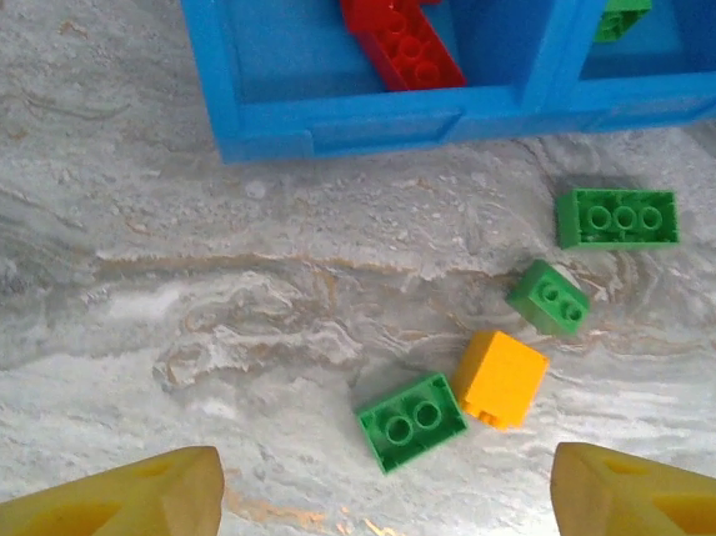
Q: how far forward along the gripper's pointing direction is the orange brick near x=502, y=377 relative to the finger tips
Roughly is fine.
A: Roughly 129 mm.
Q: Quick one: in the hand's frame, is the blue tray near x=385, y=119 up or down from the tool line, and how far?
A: The up/down move of the end effector in its own frame that lines it up with the blue tray near x=385, y=119 is 45 mm up.
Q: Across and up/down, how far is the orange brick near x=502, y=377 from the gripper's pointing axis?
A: Move the gripper 58 mm right and 71 mm down.
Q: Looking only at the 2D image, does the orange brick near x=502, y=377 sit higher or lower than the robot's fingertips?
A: In the 2D image, the orange brick near x=502, y=377 appears higher than the robot's fingertips.
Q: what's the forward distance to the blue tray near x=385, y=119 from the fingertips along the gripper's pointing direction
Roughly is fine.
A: That'd be 164 mm.
